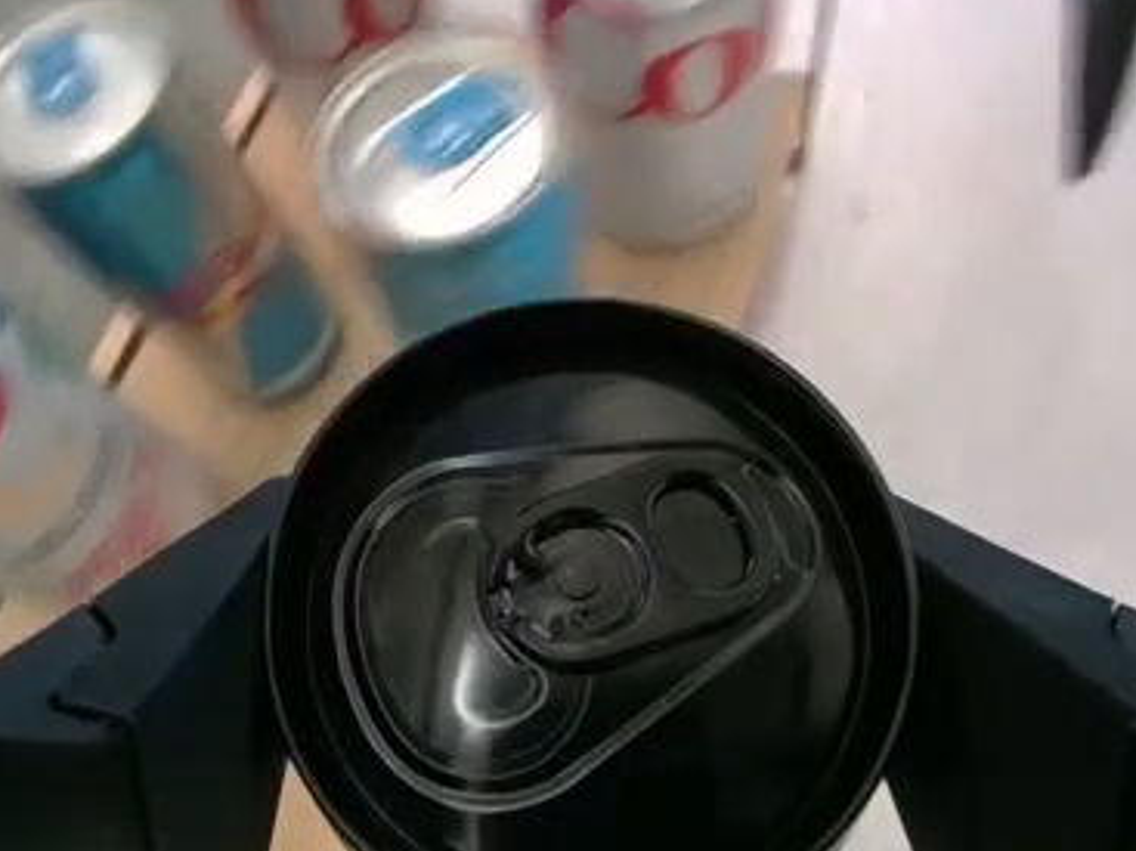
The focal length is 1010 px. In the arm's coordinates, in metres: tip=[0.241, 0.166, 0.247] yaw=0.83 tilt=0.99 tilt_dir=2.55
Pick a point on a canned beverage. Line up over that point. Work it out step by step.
Canned beverage: pixel (580, 598)
Where the gripper would land: (570, 528)
Offset right in the picture ≈ 0.003 m
Offset up in the picture ≈ -0.015 m
Picture right, in the arm's axes = (cos(yaw), sin(yaw)) = (cos(0.83), sin(0.83)) = (0.675, 0.738)
Picture up, in the arm's axes = (-sin(yaw), cos(yaw)) = (-0.738, 0.675)
Move = offset right × picture right + offset up × picture up = 0.003 × (0.675, 0.738) + (-0.015) × (-0.738, 0.675) = (0.013, -0.008) m
Goal = tip + move = (0.241, 0.166) + (0.013, -0.008) = (0.254, 0.158) m
Distance to move = √(0.013² + (-0.008)²) = 0.015 m
Already lined up (within 0.02 m)? 0.015 < 0.02, so yes
